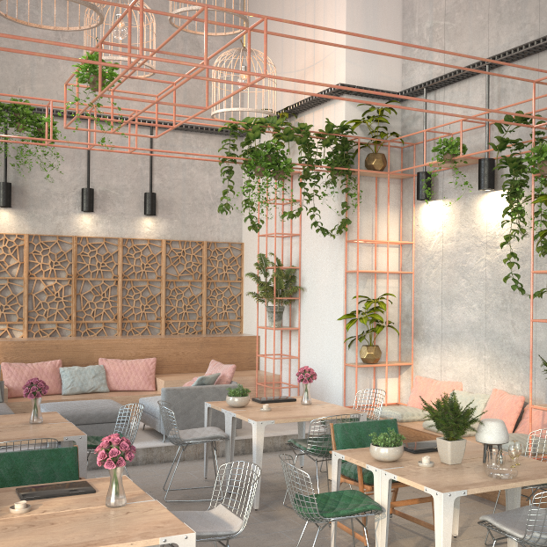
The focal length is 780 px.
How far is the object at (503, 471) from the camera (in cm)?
519.6
